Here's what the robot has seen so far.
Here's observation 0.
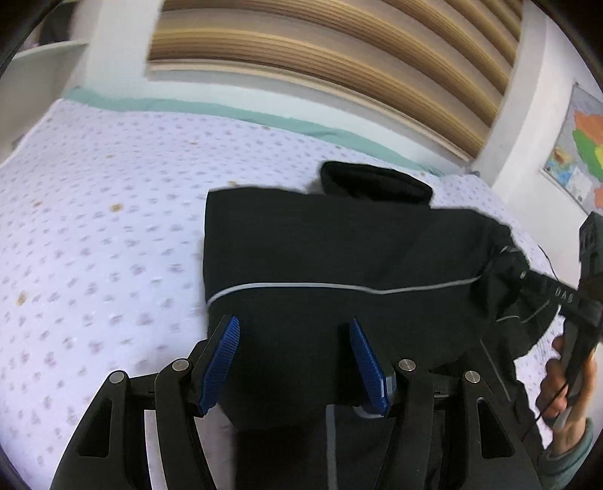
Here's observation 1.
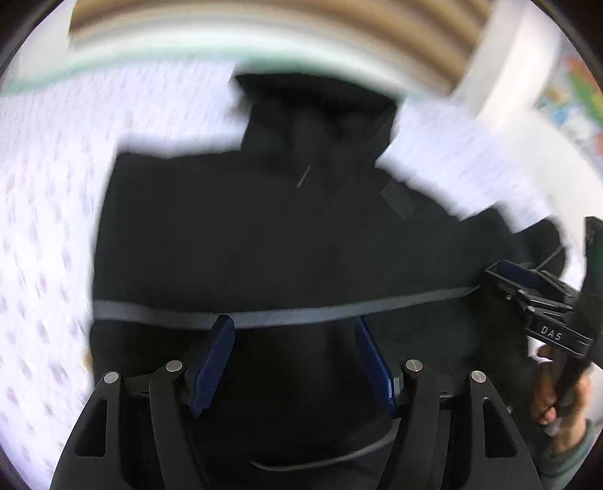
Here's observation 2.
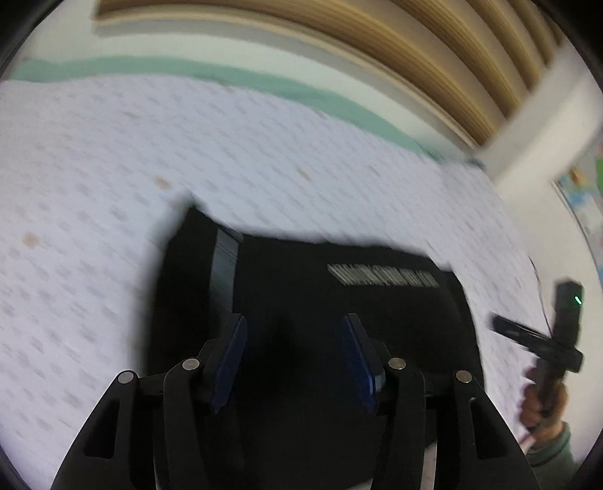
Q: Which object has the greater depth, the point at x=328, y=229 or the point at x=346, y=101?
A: point at x=346, y=101
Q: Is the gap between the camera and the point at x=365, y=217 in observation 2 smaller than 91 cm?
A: yes
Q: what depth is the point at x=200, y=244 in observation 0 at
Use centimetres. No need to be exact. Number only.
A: 30
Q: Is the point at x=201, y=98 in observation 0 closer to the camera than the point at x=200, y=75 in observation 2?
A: no
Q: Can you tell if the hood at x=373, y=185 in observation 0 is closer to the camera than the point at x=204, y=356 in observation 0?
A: no
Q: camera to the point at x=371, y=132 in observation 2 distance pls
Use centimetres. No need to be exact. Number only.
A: 65
